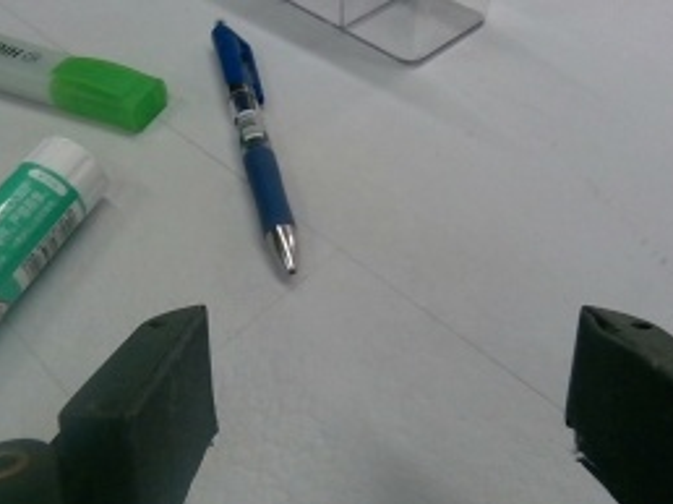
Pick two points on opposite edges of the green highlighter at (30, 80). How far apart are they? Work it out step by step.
Physical span ~ 2.2 cm
Edge pixels: (25, 99), (40, 49)
Apparent span = sqrt((40 - 25)**2 + (99 - 49)**2) = 52 px
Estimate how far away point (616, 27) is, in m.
0.268
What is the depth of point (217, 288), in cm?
18.2
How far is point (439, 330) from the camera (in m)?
0.174
